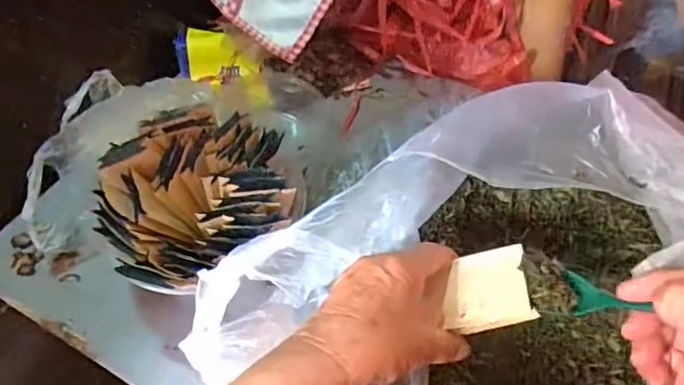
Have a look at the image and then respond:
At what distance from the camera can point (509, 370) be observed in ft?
1.40

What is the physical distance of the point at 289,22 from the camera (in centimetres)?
59.2

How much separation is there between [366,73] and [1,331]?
1.582 ft

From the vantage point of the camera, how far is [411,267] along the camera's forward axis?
359mm

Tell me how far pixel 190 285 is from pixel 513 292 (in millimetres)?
221

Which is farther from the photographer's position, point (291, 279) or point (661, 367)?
point (291, 279)

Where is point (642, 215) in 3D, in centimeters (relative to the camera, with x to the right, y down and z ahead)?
(23.6, 1.8, 44.4)

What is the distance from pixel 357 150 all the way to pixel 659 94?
21.88 inches

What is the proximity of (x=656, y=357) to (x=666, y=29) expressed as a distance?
2.445ft

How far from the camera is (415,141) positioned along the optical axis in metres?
0.43

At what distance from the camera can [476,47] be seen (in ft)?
2.07

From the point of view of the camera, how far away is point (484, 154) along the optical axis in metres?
0.44

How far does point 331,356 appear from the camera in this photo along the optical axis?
306 millimetres

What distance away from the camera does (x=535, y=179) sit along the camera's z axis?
44.4 centimetres

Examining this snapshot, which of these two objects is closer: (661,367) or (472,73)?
(661,367)

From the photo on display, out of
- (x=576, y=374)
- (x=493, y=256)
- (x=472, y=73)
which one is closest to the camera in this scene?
(x=493, y=256)

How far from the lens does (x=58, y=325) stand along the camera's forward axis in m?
0.48

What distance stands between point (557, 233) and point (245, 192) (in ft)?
0.85

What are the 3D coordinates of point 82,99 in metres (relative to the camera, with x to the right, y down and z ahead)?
(-0.255, -0.091, 0.557)

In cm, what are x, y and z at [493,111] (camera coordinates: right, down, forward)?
(11.8, -6.3, 43.9)

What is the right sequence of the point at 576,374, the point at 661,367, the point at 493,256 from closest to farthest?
1. the point at 661,367
2. the point at 493,256
3. the point at 576,374

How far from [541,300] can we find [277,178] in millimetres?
210

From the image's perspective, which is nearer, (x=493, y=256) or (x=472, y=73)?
(x=493, y=256)
